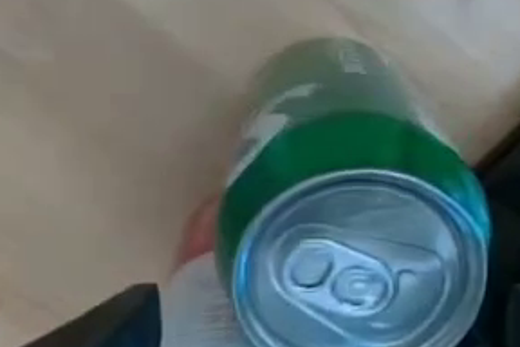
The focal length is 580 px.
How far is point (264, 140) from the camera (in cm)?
13.1
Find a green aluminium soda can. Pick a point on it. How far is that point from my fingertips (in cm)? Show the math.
Where the fingertips would meet: at (345, 310), depth ~ 10.9 cm
Green aluminium soda can: at (352, 214), depth ~ 11.9 cm
Ahead = object depth - fingertip depth = 11.9 - 10.9 = 1.0 cm
Right of the fingertips ~ 0.3 cm
Down from the fingertips ~ -1.8 cm
Total distance = sqrt(ahead**2 + right**2 + down**2) = sqrt(1.0**2 + 0.3**2 + (-1.8)**2) = 2.1 cm
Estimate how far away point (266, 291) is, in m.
0.126
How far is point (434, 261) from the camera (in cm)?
12.4
